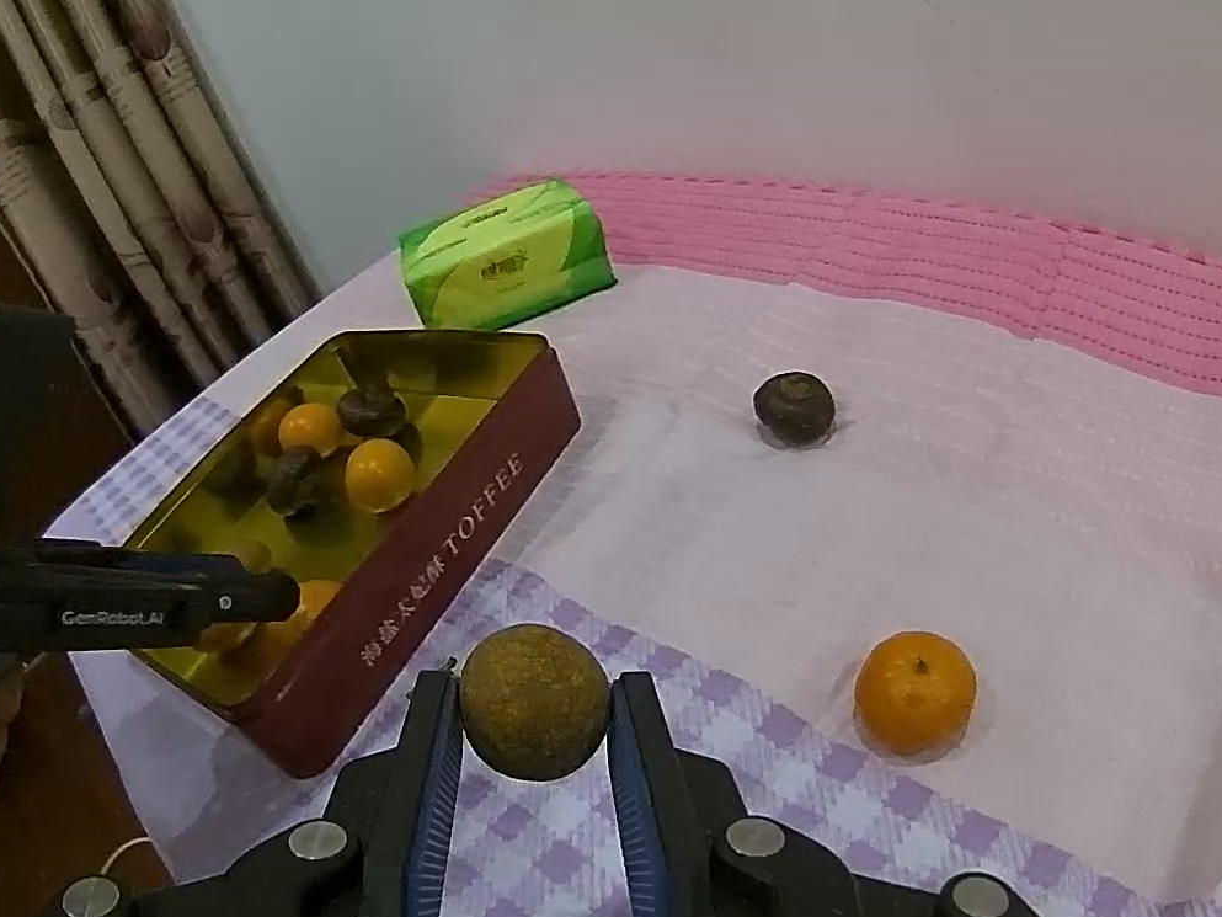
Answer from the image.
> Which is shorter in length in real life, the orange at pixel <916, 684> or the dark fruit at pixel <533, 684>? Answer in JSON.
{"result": "dark fruit"}
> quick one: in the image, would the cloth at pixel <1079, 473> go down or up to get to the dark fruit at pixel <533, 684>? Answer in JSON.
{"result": "down"}
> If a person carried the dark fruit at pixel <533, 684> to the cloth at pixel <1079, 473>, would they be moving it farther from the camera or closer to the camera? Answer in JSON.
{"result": "farther"}
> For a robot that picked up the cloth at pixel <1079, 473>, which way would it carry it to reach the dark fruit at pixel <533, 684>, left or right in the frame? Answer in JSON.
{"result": "left"}
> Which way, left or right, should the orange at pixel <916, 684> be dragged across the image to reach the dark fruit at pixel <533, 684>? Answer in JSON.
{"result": "left"}
